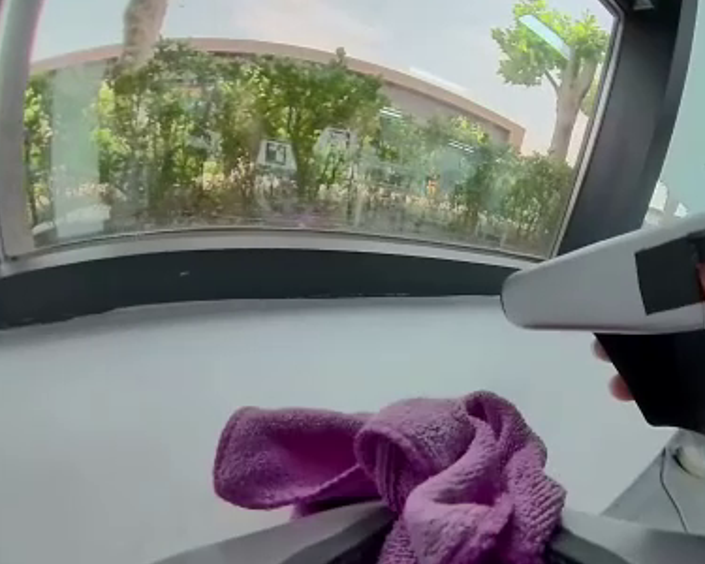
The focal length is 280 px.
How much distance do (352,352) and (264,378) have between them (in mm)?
71

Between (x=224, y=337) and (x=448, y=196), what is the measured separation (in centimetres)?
34.9

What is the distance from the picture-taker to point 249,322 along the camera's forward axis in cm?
25.9

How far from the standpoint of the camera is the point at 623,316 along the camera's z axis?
0.213 ft

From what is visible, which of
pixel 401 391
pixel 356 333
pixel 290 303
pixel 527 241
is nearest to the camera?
pixel 401 391

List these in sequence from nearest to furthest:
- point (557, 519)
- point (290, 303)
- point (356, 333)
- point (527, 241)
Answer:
point (557, 519)
point (356, 333)
point (290, 303)
point (527, 241)

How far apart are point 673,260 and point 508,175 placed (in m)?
0.440

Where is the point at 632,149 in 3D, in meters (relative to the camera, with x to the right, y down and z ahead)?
(0.442, -0.270, 0.335)

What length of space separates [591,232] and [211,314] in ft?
1.920

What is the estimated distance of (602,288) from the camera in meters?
0.071

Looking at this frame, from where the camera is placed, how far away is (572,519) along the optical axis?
0.149ft

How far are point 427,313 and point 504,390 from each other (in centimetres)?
13.1

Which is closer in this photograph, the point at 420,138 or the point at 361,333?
the point at 361,333

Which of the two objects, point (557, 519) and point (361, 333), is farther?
point (361, 333)

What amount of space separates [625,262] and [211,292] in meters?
0.313

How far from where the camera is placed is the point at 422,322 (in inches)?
11.14

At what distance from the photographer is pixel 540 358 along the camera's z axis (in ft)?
0.772

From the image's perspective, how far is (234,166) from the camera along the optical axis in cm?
34.2

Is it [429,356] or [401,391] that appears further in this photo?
[429,356]

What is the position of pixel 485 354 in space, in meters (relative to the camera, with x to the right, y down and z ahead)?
(0.122, 0.064, 0.236)

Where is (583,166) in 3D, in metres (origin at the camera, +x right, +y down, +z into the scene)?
(0.413, -0.254, 0.430)

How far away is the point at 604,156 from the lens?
389mm

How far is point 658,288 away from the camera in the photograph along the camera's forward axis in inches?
2.17
